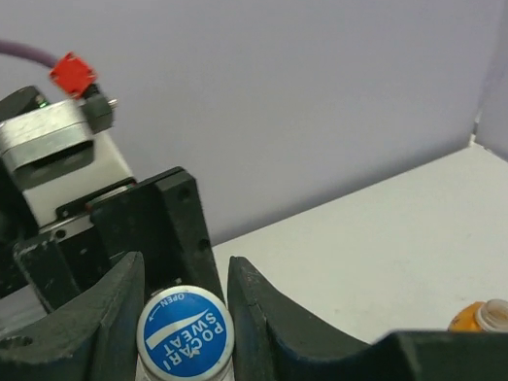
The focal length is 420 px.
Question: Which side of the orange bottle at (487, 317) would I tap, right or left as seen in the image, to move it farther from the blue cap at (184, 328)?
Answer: left

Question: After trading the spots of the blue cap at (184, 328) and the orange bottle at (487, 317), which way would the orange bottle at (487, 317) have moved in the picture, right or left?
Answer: left

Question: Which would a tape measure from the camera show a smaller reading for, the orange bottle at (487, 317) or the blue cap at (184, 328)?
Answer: the blue cap

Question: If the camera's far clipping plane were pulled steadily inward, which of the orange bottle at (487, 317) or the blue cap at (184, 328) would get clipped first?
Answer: the orange bottle

